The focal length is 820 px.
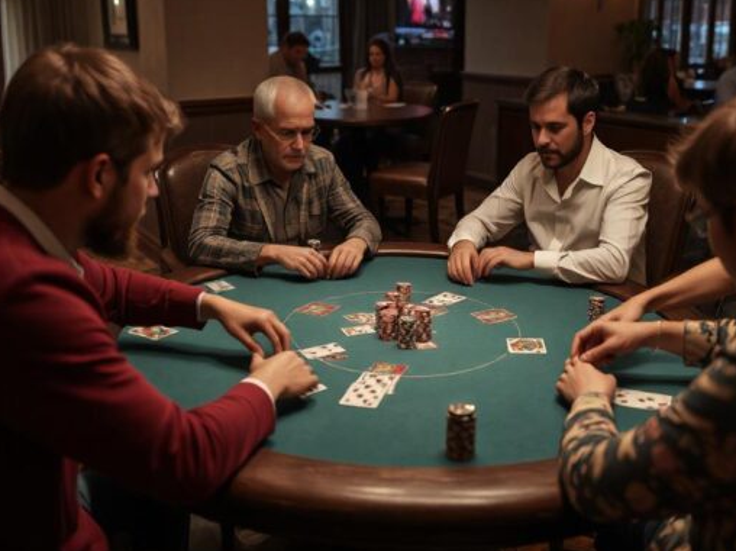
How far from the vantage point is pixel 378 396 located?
1.46 metres

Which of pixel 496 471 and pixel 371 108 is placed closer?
pixel 496 471

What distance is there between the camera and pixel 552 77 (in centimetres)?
238

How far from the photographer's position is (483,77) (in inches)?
299

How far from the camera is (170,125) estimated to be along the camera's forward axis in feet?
4.07

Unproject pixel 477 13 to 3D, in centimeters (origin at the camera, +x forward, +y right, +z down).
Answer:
(759, 103, -245)

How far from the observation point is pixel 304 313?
1.92 meters

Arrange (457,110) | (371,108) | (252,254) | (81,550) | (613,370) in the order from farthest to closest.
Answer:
(371,108)
(457,110)
(252,254)
(613,370)
(81,550)

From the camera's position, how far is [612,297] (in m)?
2.03

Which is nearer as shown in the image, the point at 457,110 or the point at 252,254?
the point at 252,254

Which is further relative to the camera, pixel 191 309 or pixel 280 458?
pixel 191 309

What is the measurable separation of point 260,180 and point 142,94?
1.41m

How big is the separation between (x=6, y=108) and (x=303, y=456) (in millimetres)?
642

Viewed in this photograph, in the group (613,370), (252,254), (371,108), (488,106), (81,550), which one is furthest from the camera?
(488,106)

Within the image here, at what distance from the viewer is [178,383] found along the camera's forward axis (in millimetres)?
1539

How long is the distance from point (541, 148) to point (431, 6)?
23.2ft

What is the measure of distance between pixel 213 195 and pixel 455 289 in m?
0.82

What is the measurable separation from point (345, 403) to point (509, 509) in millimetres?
406

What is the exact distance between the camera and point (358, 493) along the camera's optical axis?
1.13 metres

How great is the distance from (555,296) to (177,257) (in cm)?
127

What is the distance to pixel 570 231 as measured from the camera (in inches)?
97.6

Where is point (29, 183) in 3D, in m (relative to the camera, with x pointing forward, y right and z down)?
(1.11, -0.45, -0.12)

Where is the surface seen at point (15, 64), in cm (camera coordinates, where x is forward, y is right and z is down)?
(751, -317, -190)
